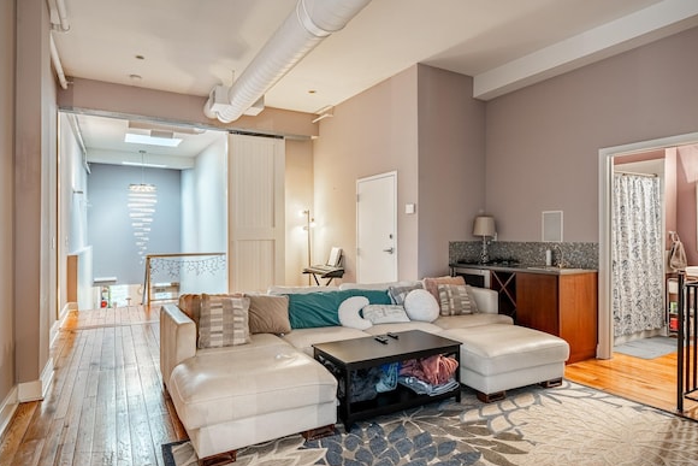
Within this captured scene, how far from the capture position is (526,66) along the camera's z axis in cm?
509

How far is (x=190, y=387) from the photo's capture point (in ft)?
8.06

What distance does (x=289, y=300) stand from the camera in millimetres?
3877

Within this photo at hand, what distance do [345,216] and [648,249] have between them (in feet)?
13.8

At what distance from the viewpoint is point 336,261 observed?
6.99m

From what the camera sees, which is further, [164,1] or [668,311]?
[668,311]

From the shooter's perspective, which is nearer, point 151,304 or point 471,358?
point 471,358

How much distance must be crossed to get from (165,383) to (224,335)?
80 centimetres

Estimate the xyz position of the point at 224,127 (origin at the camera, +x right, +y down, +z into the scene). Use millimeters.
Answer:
(-1925, -1637, 6657)

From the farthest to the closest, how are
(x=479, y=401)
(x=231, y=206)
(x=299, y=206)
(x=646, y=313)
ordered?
(x=299, y=206), (x=231, y=206), (x=646, y=313), (x=479, y=401)

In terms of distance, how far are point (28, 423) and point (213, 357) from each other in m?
1.36

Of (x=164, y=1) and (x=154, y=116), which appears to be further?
(x=154, y=116)

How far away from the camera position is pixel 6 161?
311 cm

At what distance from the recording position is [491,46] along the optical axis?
485cm

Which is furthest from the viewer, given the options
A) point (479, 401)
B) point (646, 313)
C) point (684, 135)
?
point (646, 313)

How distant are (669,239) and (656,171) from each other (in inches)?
35.9

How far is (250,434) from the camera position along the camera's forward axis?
8.14 ft

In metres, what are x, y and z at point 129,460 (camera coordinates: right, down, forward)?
(-1.27, 1.31, 2.47)

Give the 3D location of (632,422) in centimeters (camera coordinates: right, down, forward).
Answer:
(196, 130, 293)

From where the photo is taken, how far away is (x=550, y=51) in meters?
4.82

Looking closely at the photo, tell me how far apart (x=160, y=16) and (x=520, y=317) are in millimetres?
4800

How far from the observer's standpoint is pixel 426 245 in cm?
537

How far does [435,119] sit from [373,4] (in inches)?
73.2
